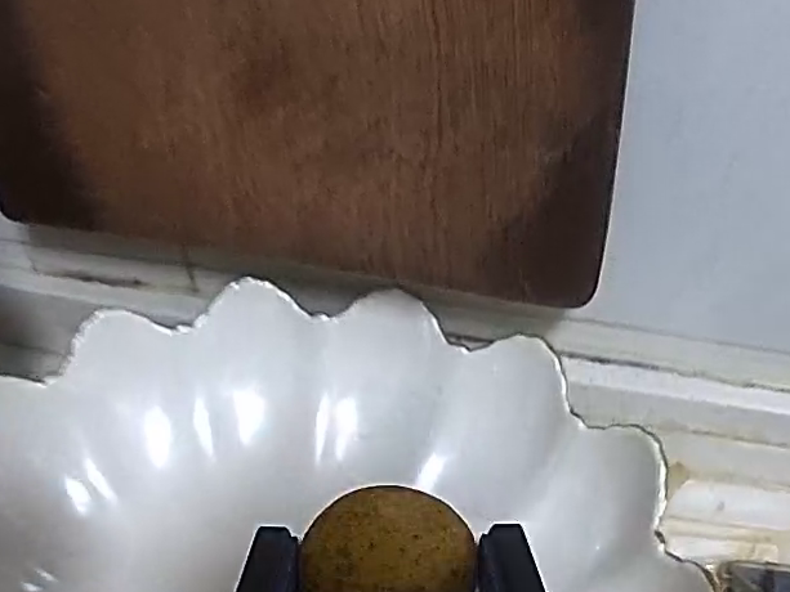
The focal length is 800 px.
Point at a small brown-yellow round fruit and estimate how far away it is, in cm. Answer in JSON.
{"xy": [387, 566], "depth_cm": 10.9}
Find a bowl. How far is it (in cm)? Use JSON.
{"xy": [93, 508], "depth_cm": 30.4}
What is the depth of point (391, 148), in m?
0.259
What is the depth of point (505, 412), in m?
0.301
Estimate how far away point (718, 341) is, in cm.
30.6
